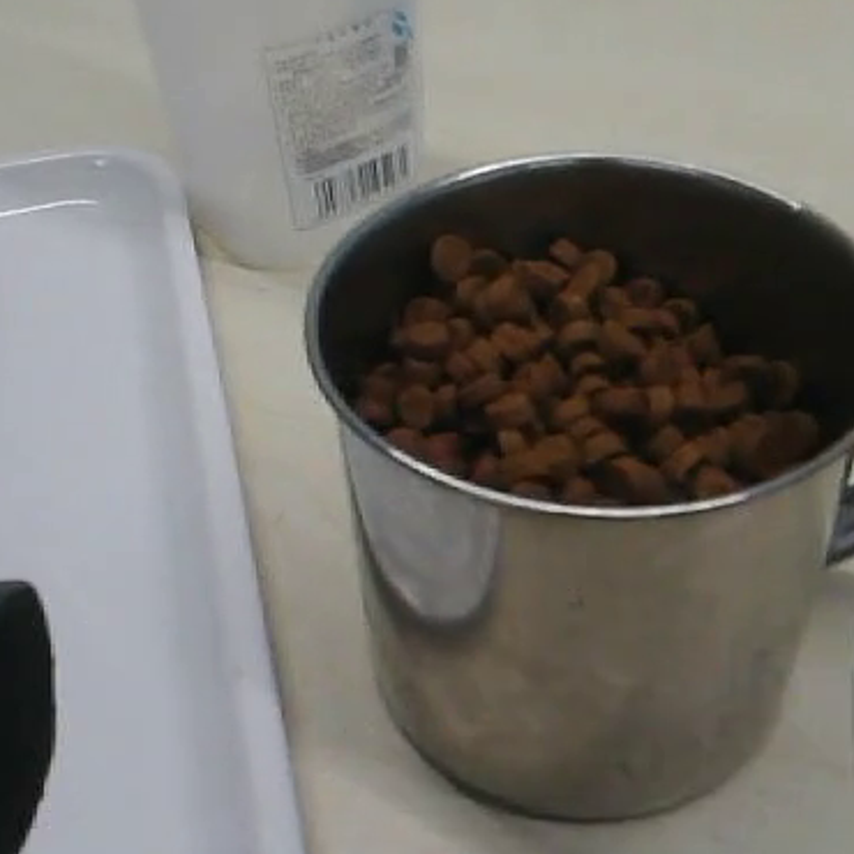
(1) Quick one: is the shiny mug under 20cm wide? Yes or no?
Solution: Yes.
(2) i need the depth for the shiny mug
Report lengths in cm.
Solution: 15.6cm.
